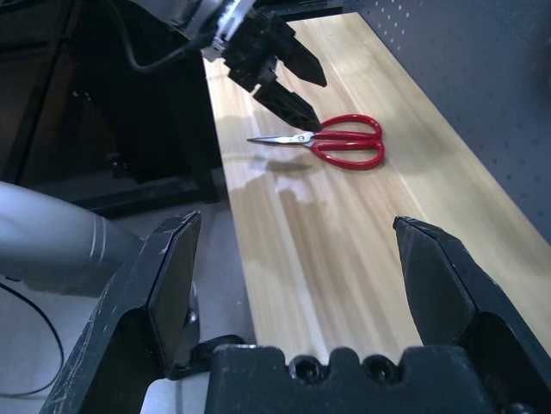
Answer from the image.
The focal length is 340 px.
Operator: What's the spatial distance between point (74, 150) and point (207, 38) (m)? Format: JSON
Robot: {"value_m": 1.265}
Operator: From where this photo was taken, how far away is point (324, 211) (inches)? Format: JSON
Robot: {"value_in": 14.3}
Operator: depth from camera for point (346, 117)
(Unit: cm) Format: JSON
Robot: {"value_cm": 44.5}
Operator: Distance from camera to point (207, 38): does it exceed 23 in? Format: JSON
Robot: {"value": false}
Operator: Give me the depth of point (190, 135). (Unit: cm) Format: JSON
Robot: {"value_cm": 92.1}
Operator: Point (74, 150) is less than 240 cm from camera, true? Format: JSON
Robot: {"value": true}
